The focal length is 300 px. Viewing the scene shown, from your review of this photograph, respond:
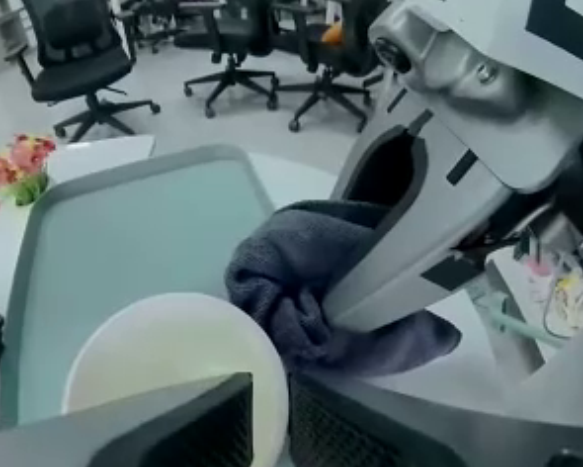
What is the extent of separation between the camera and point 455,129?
86 millimetres

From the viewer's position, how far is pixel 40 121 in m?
1.62

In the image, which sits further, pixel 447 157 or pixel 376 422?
pixel 447 157

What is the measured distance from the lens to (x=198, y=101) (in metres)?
1.72

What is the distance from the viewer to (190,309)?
0.11 meters

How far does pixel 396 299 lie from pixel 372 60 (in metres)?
1.51

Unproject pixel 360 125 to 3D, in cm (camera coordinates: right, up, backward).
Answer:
(39.4, 60.3, -161.7)

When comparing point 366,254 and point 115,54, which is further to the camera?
point 115,54

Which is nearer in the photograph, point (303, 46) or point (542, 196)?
point (542, 196)

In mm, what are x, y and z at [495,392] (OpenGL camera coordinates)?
(140, -108, -172)

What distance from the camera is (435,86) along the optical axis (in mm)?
83

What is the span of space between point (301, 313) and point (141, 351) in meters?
0.07

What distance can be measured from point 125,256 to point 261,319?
0.17 meters

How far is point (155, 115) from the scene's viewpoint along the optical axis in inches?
63.21

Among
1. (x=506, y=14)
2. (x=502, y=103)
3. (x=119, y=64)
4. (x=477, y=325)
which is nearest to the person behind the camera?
(x=506, y=14)

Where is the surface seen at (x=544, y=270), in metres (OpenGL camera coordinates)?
(0.848, -0.124, -0.850)

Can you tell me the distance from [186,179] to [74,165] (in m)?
0.56

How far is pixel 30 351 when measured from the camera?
172mm

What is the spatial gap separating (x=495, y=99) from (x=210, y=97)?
180.6 centimetres

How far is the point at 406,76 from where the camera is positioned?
0.333 ft

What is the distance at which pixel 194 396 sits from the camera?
0.269 feet

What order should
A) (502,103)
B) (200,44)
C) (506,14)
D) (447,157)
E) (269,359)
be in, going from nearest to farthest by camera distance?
(506,14) → (502,103) → (447,157) → (269,359) → (200,44)

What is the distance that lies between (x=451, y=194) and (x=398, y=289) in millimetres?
37
